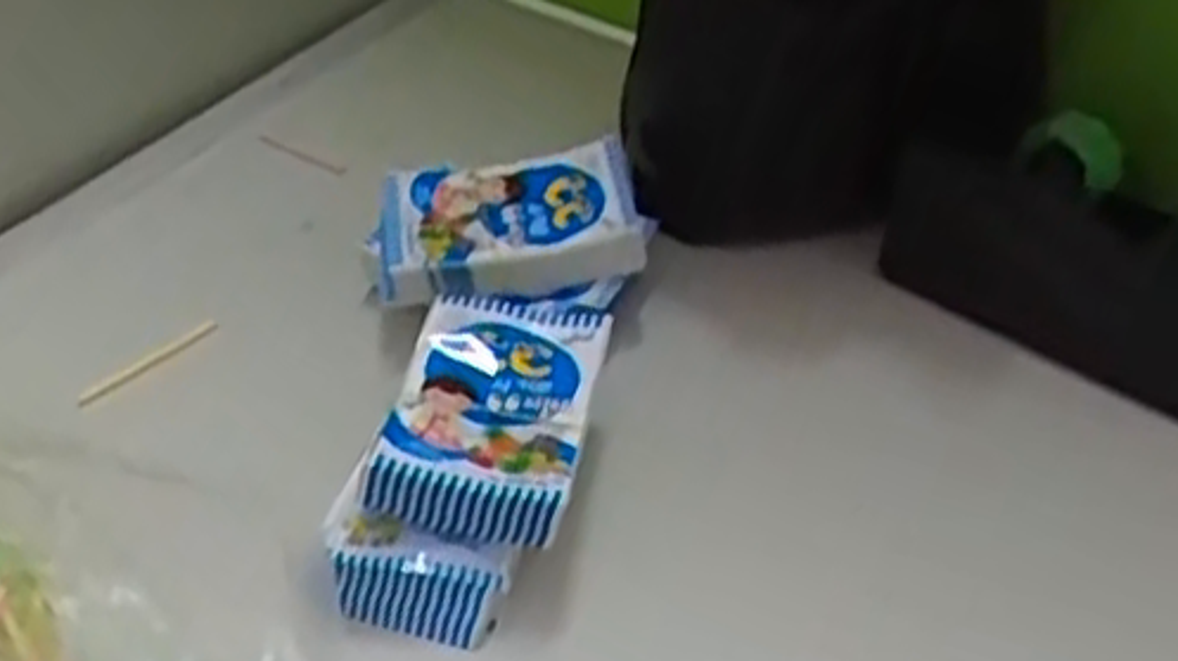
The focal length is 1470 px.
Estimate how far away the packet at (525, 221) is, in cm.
62.9
